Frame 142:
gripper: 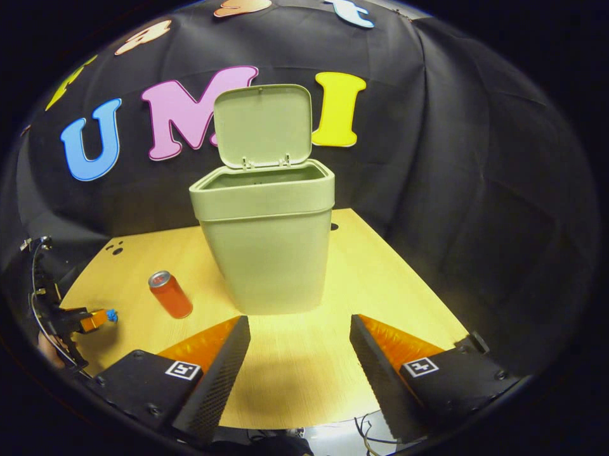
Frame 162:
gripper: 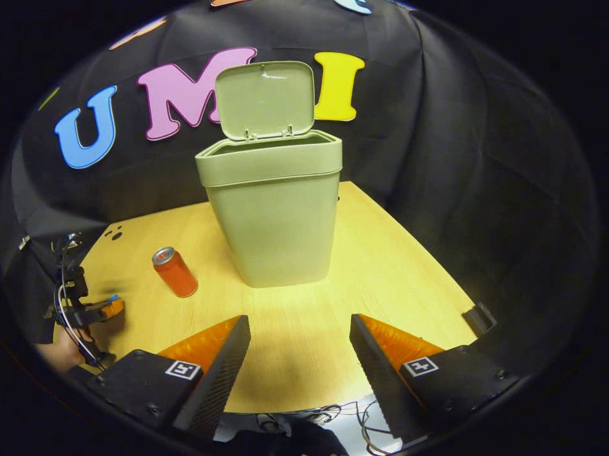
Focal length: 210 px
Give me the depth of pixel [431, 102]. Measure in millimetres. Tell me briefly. The camera is separated from pixel [431, 102] by 498 millimeters.
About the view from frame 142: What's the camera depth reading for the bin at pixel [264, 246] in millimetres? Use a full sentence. Relative to the camera, the bin at pixel [264, 246] sits at a depth of 283 millimeters.
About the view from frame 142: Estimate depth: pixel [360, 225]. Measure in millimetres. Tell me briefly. The distance between the lens and pixel [360, 225] is 710 millimeters.
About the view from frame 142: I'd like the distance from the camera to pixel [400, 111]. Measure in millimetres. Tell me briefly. The camera's distance to pixel [400, 111] comes out to 560 millimeters.
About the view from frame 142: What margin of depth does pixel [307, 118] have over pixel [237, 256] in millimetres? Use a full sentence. The depth offset of pixel [307, 118] relative to pixel [237, 256] is 76 millimeters.
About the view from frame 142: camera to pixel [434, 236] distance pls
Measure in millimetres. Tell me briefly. The camera is separated from pixel [434, 236] by 688 millimeters.
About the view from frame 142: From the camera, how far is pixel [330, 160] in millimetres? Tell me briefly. Pixel [330, 160] appears at a camera distance of 662 millimeters.
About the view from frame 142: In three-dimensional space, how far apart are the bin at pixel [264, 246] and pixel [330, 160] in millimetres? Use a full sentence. A straight line from the bin at pixel [264, 246] to pixel [330, 160] would be 500 millimeters long.
